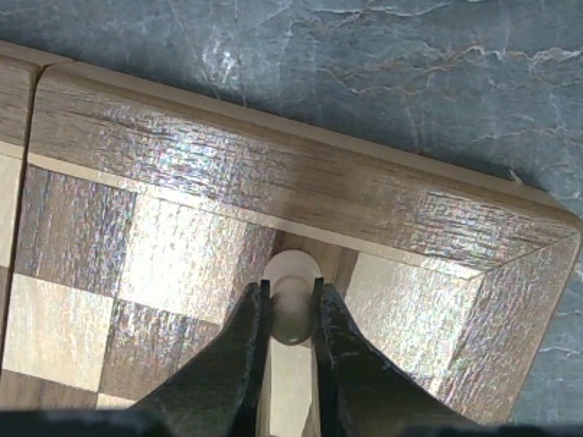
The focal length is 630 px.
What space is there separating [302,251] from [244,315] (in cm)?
4.7

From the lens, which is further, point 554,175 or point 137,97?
point 554,175

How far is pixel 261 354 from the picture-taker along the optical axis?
10.1 centimetres

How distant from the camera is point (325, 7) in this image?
168 millimetres

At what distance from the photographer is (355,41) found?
17.0 centimetres

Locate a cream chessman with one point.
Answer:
(292, 273)

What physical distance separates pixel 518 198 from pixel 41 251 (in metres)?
0.13

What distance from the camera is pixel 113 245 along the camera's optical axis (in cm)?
16.5

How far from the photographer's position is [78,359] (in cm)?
17.6

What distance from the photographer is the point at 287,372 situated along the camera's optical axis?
0.09 metres

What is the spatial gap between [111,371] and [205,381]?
9.9 centimetres

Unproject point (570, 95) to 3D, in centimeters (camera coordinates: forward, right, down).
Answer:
(17.1, 7.7, -3.4)

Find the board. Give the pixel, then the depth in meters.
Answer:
(257, 162), 0.156 meters

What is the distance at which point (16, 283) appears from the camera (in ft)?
0.56

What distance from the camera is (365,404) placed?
0.08 metres

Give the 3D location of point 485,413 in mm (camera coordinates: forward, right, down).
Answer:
(174, 55, 55)

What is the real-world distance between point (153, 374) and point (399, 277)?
74mm
